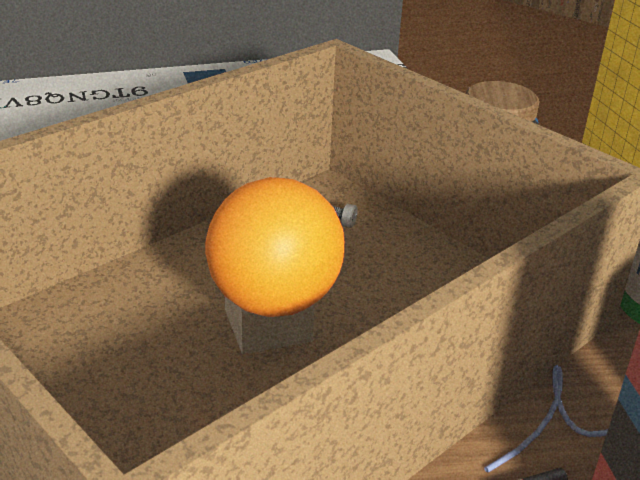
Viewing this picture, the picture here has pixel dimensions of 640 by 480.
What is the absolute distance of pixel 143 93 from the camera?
911 mm

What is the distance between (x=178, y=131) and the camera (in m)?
0.643

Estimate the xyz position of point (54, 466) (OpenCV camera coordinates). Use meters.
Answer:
(-0.112, 0.095, 0.363)

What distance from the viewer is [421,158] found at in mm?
691

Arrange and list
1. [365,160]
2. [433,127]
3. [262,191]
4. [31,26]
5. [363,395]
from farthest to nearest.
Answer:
[31,26], [365,160], [433,127], [262,191], [363,395]

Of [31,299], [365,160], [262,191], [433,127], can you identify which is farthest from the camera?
[365,160]

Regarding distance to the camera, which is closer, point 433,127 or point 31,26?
point 433,127

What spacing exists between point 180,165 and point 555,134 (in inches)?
10.89

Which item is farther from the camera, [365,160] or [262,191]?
[365,160]

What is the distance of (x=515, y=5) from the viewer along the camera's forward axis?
157.81 inches

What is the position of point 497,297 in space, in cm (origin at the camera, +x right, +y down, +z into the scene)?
(9.6, 3.1, 46.9)

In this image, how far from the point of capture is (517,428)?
52.9cm

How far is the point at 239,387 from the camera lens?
1.789 feet

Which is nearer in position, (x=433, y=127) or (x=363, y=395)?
(x=363, y=395)

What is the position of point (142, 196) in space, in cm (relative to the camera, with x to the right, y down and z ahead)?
(-13.3, -3.3, 64.6)

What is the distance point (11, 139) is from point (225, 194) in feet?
0.631

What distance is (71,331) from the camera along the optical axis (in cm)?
58.4

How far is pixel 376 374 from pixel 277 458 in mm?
63

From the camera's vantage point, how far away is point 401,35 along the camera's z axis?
11.905ft

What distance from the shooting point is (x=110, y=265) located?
0.648 meters

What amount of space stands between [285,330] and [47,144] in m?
0.200

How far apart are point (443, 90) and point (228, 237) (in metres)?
0.247

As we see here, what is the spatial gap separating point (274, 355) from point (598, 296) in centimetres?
21.9
